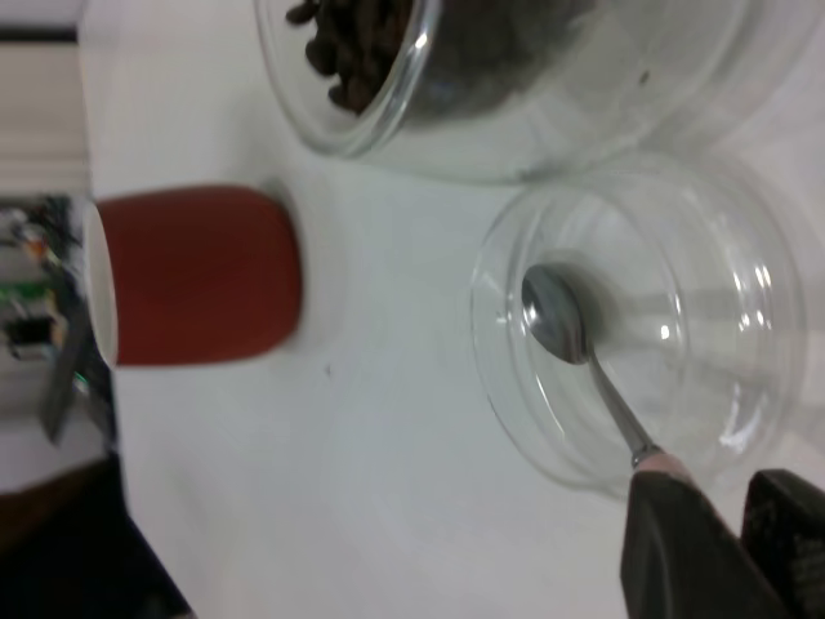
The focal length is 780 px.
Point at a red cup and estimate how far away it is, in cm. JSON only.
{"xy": [194, 275], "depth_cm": 35.8}
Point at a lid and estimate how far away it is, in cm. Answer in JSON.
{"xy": [723, 323], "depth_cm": 16.7}
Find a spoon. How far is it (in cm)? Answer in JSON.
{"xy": [561, 317], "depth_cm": 19.5}
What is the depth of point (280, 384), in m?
0.423
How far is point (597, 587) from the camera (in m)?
0.219
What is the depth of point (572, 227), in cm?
20.0
